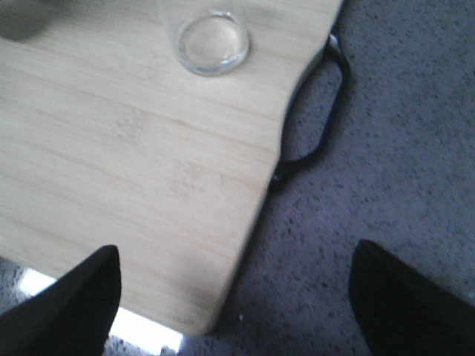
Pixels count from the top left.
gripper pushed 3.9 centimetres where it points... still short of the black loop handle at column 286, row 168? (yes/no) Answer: Yes
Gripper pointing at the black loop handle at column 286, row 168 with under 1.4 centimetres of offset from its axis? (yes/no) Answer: No
